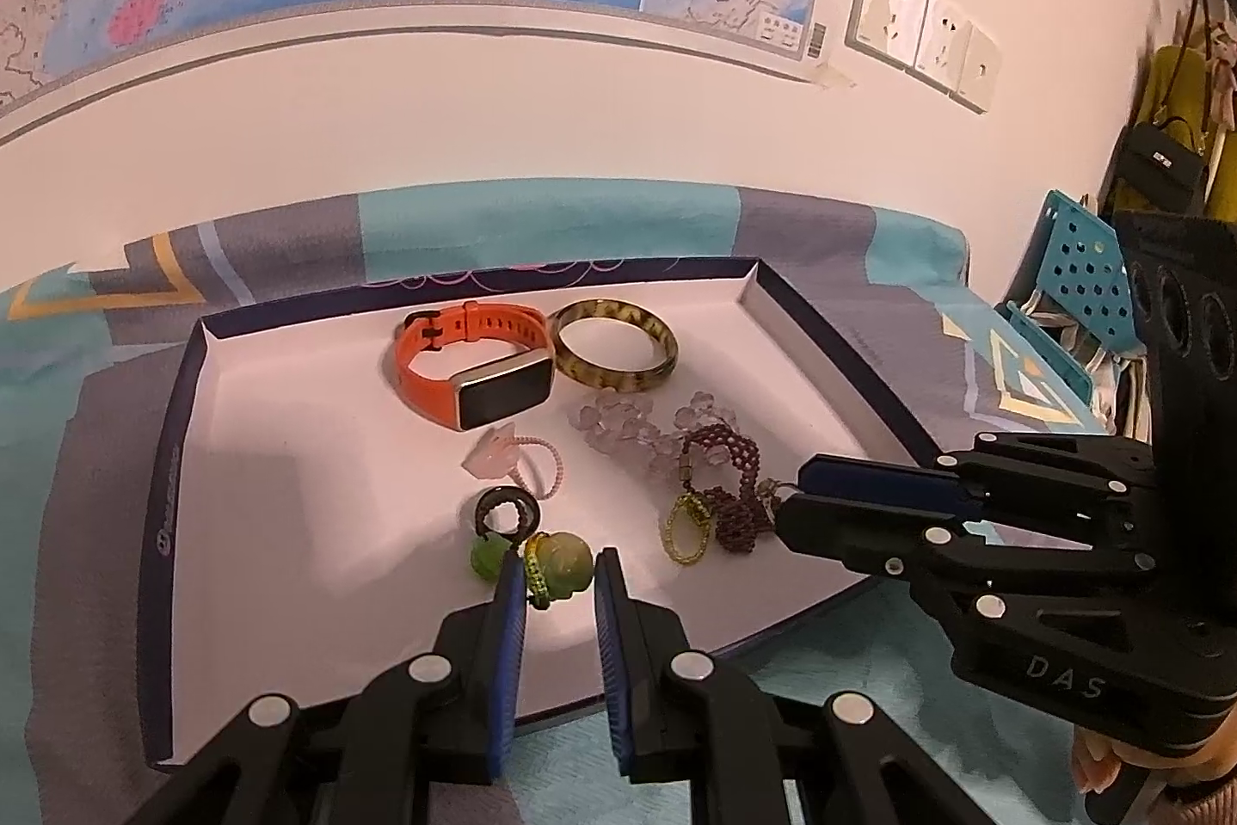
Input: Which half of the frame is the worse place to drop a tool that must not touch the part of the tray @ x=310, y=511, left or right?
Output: left
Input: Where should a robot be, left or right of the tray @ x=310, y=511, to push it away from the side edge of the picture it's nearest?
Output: left
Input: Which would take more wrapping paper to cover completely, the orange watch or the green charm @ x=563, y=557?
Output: the orange watch
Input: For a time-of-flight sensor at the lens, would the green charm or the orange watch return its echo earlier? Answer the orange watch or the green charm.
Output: the green charm
